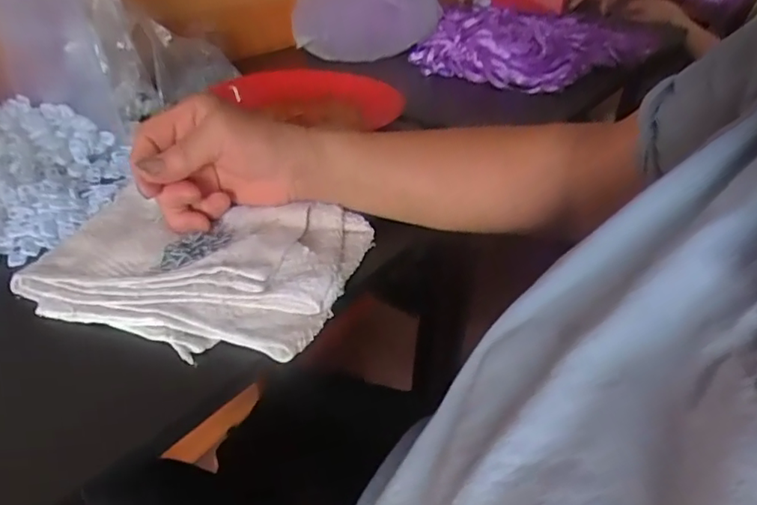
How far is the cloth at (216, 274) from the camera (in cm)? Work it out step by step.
Edges: (13, 274), (333, 303)
Real span ~ 23.0 cm
Span in the image = sqrt((333 - 13)**2 + (303 - 274)**2) = 321 px
Focal length ~ 570 px
Depth = focal length * real span / span in the image = 570 * 23.0 / 321 = 40.8 cm
